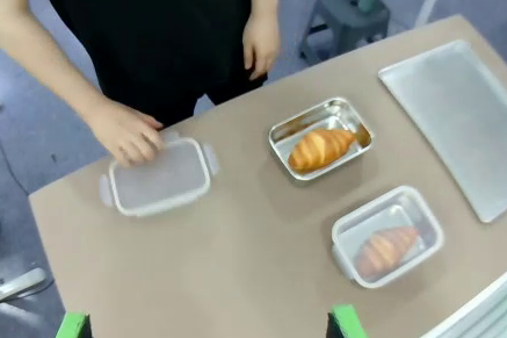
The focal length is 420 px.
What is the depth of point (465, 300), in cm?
68.7
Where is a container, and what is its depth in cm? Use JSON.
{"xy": [426, 222], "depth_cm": 69.8}
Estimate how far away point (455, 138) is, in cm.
80.7
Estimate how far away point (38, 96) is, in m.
2.022
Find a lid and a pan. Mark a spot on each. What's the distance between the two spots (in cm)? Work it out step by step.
Lid: at (160, 177), depth ≈ 78.9 cm
Pan: at (356, 121), depth ≈ 78.9 cm
Offset across the image ≈ 39.9 cm
Depth offset = 78.9 - 78.9 = 0.0 cm
Total distance = √(offset across the image² + depth offset²) = √(39.9² + 0.0²) = 39.9 cm
